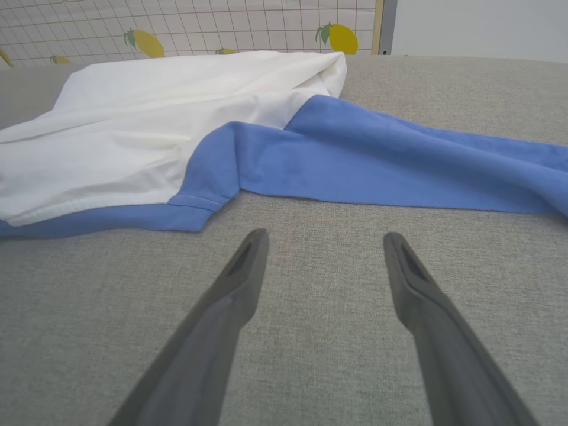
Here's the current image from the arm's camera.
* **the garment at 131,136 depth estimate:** 24.2 cm.
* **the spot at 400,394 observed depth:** 13.6 cm.
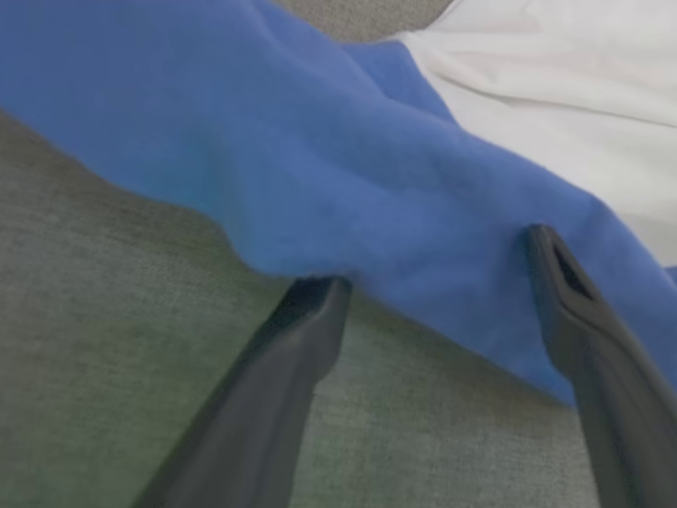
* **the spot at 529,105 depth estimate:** 15.1 cm.
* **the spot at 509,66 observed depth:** 14.7 cm.
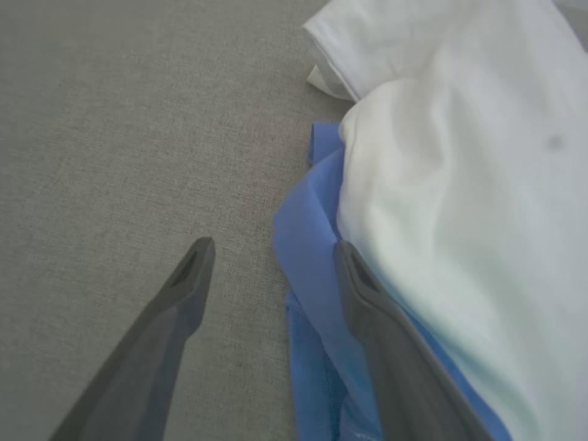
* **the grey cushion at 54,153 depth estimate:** 17.5 cm.
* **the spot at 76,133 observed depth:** 18.2 cm.
